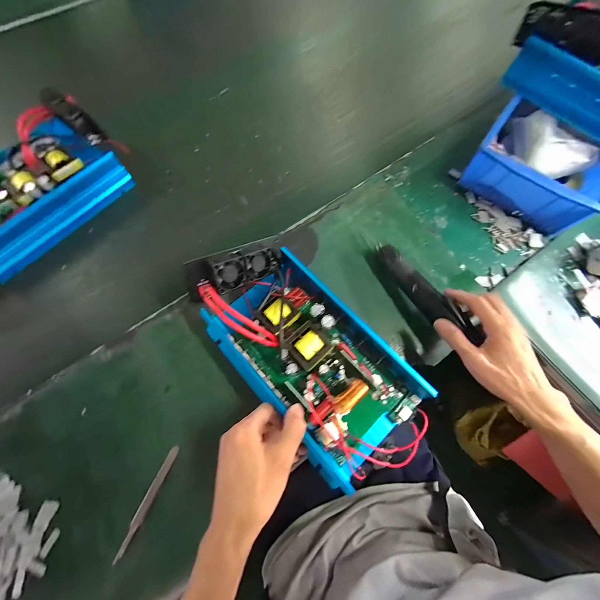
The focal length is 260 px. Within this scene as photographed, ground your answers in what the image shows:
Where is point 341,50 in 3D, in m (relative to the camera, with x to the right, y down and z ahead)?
(0.235, -1.411, 1.482)

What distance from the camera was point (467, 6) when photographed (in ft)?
3.497

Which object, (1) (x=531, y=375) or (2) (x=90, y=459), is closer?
(1) (x=531, y=375)

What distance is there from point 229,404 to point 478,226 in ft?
1.625

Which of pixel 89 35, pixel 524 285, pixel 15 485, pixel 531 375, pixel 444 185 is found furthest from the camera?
pixel 89 35

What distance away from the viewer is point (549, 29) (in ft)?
1.198

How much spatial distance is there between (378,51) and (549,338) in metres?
1.838

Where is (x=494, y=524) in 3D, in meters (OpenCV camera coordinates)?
(0.696, 0.804, 0.939)

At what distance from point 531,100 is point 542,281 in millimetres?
305

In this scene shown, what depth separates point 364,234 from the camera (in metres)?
0.440

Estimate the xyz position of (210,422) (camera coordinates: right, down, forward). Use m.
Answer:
(-0.119, 0.162, 0.347)

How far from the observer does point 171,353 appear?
368 millimetres

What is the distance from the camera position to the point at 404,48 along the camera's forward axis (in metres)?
1.416

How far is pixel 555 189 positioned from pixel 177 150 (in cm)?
80.9

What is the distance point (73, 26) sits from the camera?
0.766 meters

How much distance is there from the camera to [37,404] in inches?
13.31

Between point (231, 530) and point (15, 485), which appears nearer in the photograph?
point (231, 530)

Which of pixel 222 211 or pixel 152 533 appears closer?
pixel 152 533

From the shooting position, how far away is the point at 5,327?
0.392m

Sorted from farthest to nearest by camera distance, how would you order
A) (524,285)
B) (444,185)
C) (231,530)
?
(444,185) > (524,285) > (231,530)

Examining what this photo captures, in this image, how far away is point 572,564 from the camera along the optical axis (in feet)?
2.580

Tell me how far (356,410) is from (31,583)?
0.409 meters

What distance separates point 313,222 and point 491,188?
31.0 cm
